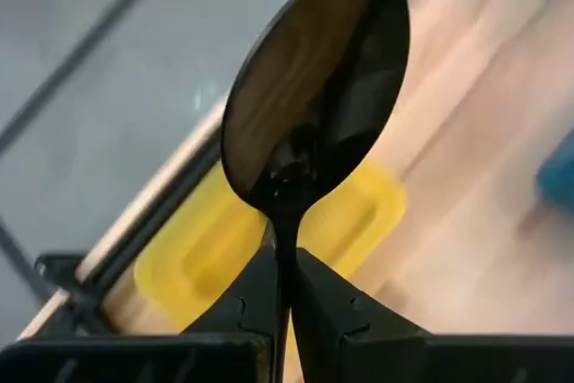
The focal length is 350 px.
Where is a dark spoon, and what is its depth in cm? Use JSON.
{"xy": [314, 93], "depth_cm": 7.9}
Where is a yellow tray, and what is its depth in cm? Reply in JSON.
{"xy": [193, 260], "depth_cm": 33.5}
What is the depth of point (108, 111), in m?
1.358
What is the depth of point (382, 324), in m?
0.061
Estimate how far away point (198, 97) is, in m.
1.277
